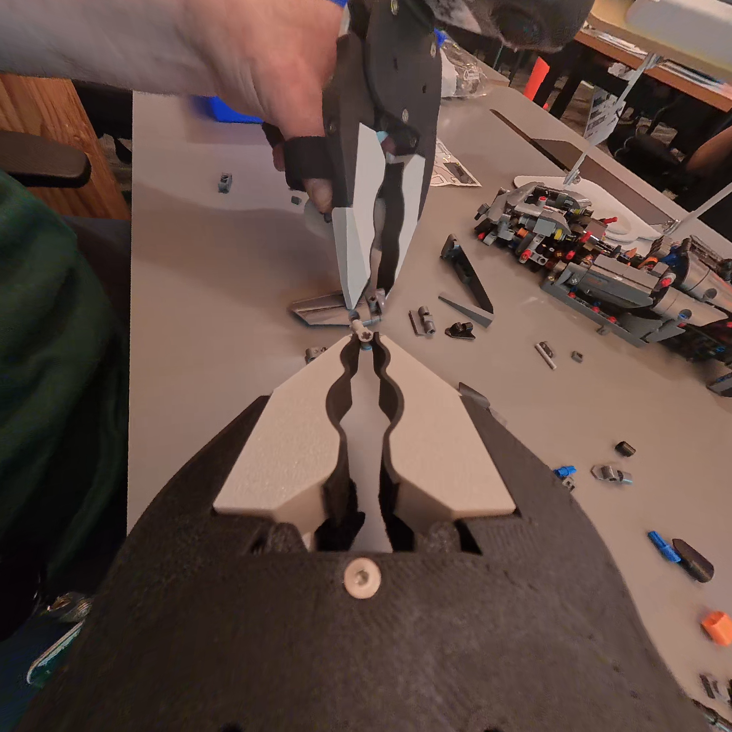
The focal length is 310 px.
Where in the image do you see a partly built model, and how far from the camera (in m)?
(594, 245), 0.284 m

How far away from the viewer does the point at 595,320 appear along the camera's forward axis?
28.5 cm

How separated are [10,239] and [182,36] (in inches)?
5.83

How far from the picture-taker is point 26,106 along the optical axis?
432 millimetres

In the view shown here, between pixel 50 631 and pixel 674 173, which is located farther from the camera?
pixel 674 173

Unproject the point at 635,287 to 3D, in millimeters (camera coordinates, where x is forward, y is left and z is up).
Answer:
(251, -220, 64)

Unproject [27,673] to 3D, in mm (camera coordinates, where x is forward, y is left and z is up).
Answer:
(170, 187, -170)

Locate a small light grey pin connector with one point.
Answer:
(364,336)

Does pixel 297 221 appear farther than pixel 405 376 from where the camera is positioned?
Yes

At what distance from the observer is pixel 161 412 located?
6.60 inches

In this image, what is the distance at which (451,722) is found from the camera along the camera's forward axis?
0.037 metres

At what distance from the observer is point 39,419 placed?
5.30 inches

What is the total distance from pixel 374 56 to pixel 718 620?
1.093 feet

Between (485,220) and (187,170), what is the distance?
1.008 ft

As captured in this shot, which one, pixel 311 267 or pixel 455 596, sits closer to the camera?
pixel 455 596

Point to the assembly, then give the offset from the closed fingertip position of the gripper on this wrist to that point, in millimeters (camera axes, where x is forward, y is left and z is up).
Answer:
(374, 305), offset (74, -6, 30)

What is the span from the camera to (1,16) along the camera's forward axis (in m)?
0.173

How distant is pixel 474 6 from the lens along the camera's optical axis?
0.137 meters

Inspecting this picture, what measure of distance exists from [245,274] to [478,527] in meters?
0.234

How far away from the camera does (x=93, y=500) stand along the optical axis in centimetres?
16.3
